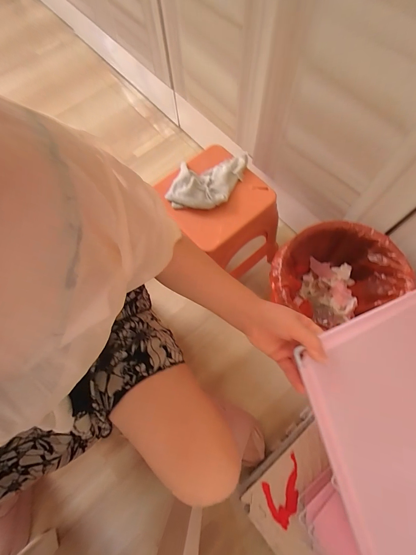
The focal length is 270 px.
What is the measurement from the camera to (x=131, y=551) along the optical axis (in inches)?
25.83

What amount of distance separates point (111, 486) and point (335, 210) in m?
0.886

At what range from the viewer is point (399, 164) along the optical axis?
486mm

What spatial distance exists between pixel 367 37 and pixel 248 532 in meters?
1.061

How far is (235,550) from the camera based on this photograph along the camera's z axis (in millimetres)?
685

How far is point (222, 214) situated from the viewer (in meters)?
0.602

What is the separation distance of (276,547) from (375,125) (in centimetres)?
84.7

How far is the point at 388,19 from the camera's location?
1.191ft

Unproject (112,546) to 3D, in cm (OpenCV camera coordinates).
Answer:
(-23.3, 65.2, 65.9)

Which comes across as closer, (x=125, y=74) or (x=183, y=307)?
(x=183, y=307)

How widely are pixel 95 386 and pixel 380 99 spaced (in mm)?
615

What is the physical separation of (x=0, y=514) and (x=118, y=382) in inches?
23.09

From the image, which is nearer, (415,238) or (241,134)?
(415,238)

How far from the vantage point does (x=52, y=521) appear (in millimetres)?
657

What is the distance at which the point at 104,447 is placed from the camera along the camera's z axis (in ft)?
2.321

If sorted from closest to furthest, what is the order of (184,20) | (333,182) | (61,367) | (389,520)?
(61,367) → (389,520) → (333,182) → (184,20)

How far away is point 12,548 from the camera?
0.620m

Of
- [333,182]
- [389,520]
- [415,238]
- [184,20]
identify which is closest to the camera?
[389,520]

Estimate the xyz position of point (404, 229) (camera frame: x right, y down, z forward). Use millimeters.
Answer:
(396, -98, 548)

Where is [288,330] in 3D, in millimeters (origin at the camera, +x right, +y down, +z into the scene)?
(97, 63, 327)

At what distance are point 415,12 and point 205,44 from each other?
0.510 meters

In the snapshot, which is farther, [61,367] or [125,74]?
[125,74]

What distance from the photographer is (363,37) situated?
399 millimetres
